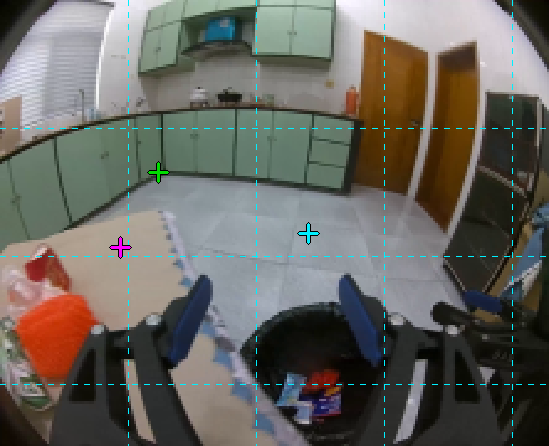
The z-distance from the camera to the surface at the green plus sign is 7 feet.
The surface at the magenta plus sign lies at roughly 1 foot from the camera.
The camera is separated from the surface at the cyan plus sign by 4 feet.
